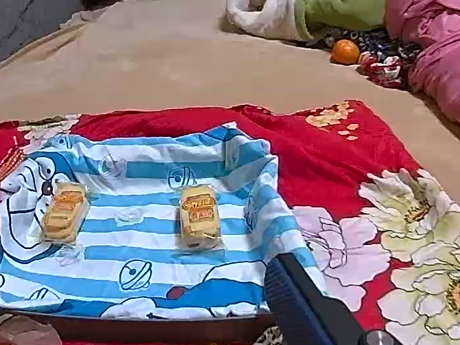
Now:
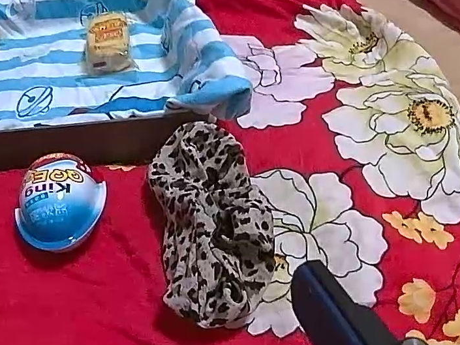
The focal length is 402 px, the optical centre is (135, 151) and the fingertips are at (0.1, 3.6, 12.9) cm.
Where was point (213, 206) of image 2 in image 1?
out of view
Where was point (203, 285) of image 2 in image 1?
out of view
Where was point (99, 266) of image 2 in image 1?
out of view
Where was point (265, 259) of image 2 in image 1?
out of view
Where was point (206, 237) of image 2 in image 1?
out of view
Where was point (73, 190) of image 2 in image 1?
out of view
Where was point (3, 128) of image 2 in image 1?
[118, 316]
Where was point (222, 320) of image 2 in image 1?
out of view
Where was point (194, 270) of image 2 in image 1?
out of view
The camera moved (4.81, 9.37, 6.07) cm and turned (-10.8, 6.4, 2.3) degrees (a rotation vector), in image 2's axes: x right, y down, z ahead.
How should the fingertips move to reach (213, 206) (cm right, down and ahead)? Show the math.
Match in image 1: out of view, so can't triangulate
Depth by eye ≈ 20.7 cm
Right of the camera = (x − centre x) × depth / focal length = (213 − 135) × 20.7 / 402 = 4.0 cm
Down from the camera = (y − centre y) × depth / focal length = (206 − 151) × 20.7 / 402 = 2.8 cm
Offset = (right, down, depth) − fingertips = (4.0, 2.8, 20.7) − (0.1, 3.6, 12.9) = (3.9, -0.8, 7.8) cm
Between the fingers? no
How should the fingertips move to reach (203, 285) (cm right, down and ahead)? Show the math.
Match in image 1: out of view, so can't triangulate
Depth by eye ≈ 16.6 cm
Right of the camera ≈ 3.0 cm
Down from the camera ≈ 5.9 cm
Offset = (right, down, depth) − fingertips = (3.0, 5.9, 16.6) − (0.1, 3.6, 12.9) = (2.9, 2.3, 3.7) cm
Between the fingers? no
